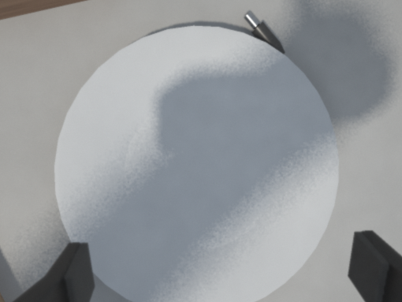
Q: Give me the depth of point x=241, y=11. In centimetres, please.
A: 24.0 centimetres
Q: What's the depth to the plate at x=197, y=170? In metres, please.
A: 0.233 metres
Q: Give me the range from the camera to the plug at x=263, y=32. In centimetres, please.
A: 23.3 centimetres
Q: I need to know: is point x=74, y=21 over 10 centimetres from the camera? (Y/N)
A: Y
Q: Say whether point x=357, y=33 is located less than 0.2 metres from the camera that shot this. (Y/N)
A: N
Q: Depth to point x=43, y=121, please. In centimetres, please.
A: 21.5 centimetres
